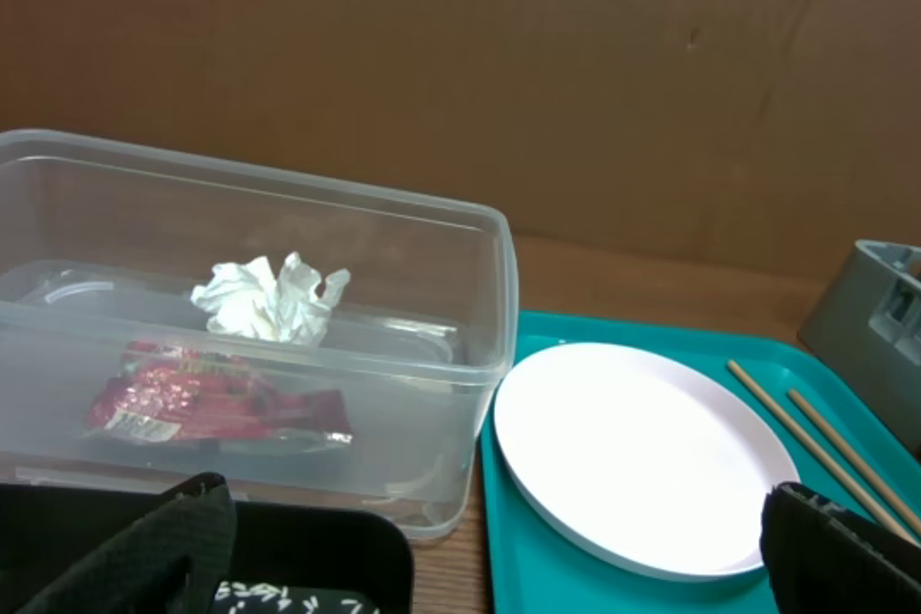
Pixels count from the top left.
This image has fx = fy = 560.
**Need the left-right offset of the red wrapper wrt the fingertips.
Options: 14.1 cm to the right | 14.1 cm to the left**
14.1 cm to the left

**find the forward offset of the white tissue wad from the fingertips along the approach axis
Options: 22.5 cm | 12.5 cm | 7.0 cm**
22.5 cm

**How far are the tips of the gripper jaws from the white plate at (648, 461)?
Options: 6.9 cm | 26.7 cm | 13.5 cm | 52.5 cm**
26.7 cm

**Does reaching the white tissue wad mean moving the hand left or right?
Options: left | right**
left

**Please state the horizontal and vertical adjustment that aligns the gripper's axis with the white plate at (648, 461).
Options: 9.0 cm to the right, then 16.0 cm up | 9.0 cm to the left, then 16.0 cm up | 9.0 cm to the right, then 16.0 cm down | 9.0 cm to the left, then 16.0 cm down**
9.0 cm to the right, then 16.0 cm down

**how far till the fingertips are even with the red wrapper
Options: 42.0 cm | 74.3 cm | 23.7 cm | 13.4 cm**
13.4 cm

